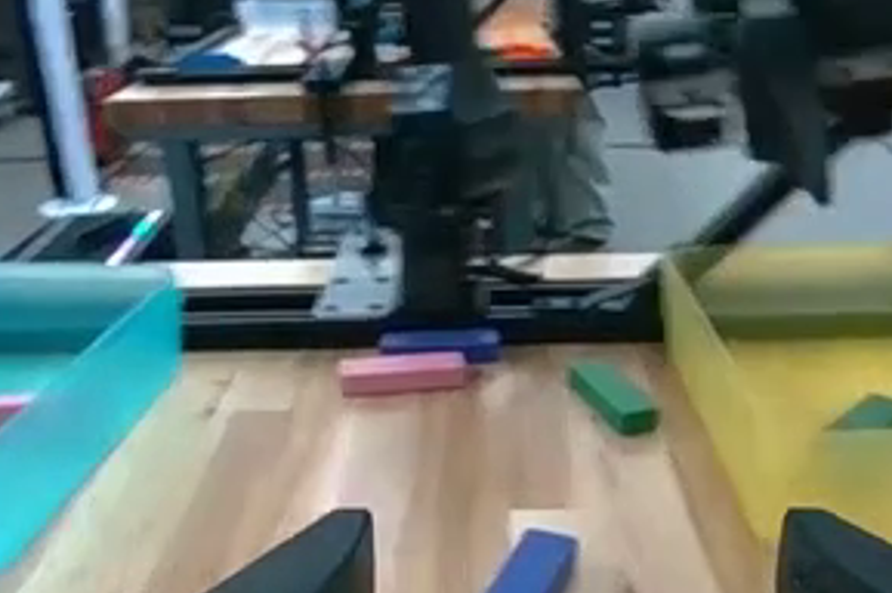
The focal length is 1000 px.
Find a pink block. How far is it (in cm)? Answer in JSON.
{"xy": [412, 372], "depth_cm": 61.9}
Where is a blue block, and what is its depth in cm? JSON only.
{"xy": [535, 576], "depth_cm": 42.8}
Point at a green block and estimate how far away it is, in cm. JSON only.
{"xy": [609, 393], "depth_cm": 58.8}
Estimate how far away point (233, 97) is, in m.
1.640
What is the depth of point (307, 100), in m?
1.653
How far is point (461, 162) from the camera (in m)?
0.621
